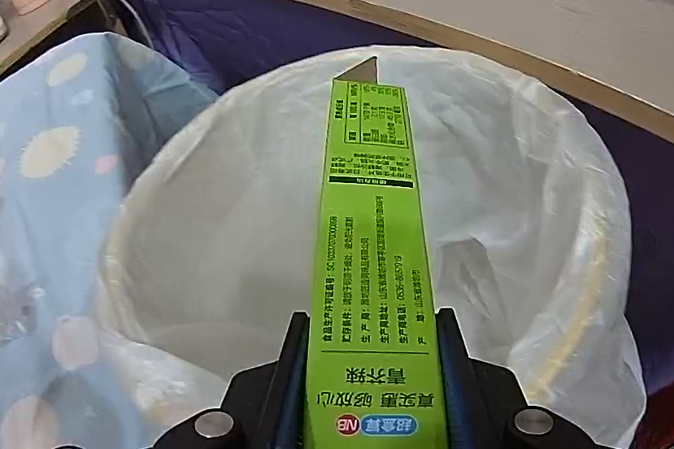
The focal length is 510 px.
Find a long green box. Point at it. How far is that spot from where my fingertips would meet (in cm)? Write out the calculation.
Where the fingertips would meet: pixel (378, 343), depth: about 12.9 cm
Long green box: pixel (372, 419), depth: about 9.3 cm
Ahead = object depth - fingertip depth = 9.3 - 12.9 = -3.6 cm
Right of the fingertips: about -0.1 cm
Down from the fingertips: about 0.6 cm
Straight-line distance = sqrt(ahead^2 + right^2 + down^2) = sqrt((-3.6)^2 + (-0.1)^2 + 0.6^2) = 3.7 cm
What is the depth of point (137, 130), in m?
0.420
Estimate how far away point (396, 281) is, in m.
0.117
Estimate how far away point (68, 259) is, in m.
0.287
